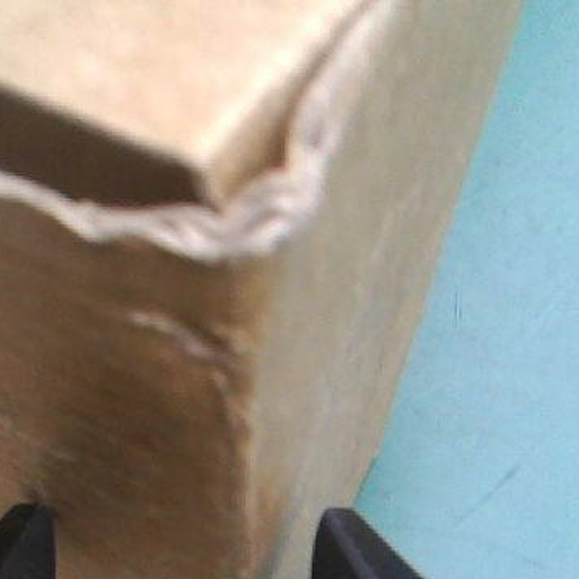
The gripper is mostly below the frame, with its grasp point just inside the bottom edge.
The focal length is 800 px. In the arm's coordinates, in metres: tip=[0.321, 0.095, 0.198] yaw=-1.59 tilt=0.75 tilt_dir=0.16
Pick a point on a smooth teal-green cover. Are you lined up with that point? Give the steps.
Smooth teal-green cover: pixel (531, 480)
Spot straight below the gripper: (183, 563)
Error right in the picture ≈ 0.084 m
Error up in the picture ≈ 0.039 m
Picture right, in the arm's axes = (cos(yaw), sin(yaw)) = (cos(-1.59), sin(-1.59)) = (-0.019, -1.000)
Picture up, in the arm's axes = (-sin(yaw), cos(yaw)) = (1.000, -0.019)
Move = error right × picture right + error up × picture up = 0.084 × (-0.019, -1.000) + 0.039 × (1.000, -0.019) = (0.037, -0.085) m
Target = tip + move = (0.321, 0.095) + (0.037, -0.085) = (0.358, 0.010) m
Distance to move = √(0.037² + (-0.085)²) = 0.093 m
Lined up (within 0.02 m)? 0.093 ≥ 0.02, so no
